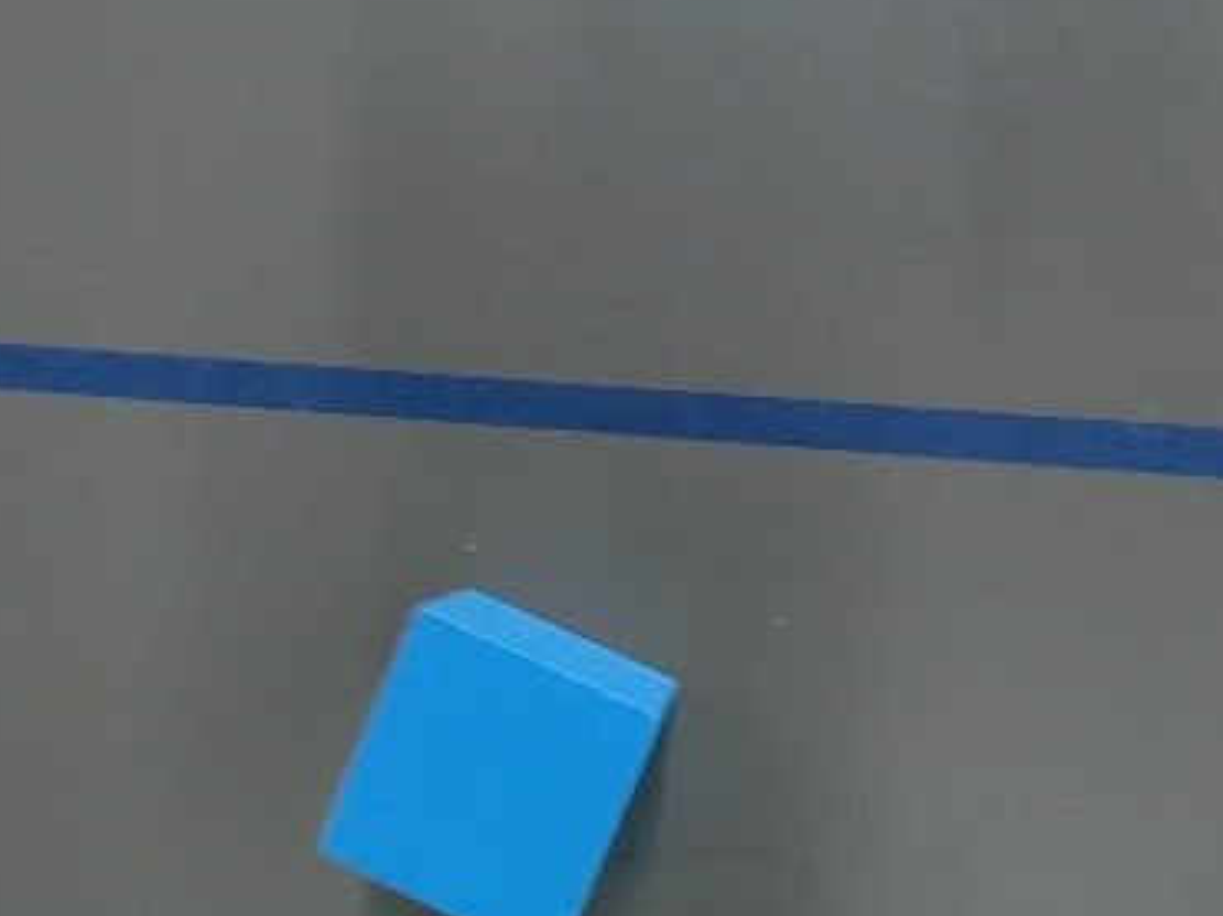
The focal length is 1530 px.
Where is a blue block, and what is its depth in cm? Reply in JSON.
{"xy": [510, 735], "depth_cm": 27.4}
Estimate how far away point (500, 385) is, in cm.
32.5
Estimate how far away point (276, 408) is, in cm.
33.0
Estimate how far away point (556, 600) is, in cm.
32.5
